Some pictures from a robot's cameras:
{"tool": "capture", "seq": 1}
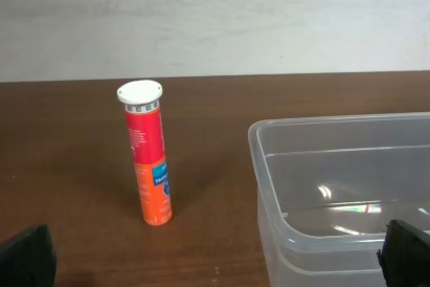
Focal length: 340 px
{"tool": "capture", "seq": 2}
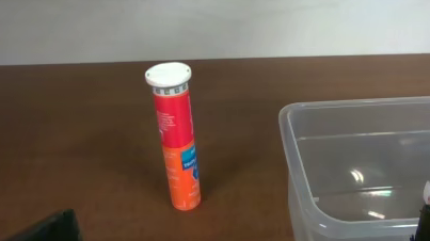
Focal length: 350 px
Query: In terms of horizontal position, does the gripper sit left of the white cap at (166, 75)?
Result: No
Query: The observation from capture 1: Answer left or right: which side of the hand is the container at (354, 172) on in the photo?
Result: Right
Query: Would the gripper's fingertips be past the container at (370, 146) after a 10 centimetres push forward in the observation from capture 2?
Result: No
